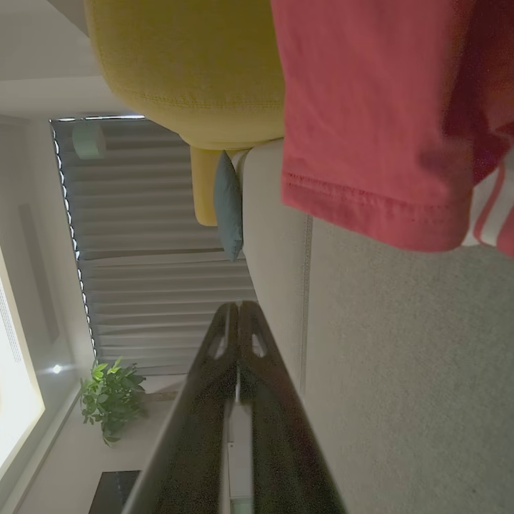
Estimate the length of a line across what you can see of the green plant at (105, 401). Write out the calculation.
True size: about 76.1 cm
Endpoints: (84, 422), (136, 373)
Size in the image = sqrt((136 - 84)^2 + (422 - 373)^2) = 71 px
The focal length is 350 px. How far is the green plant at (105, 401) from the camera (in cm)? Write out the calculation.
Distance = focal length * true size / size in the image = 350 * 76.1 / 71 = 375.1 cm
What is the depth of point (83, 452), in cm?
337.9
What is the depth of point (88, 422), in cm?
368.5
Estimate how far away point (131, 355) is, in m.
4.450
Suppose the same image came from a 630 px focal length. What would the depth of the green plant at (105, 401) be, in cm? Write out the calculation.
Distance = focal length * true size / size in the image = 630 * 76.1 / 71 = 675.3 cm
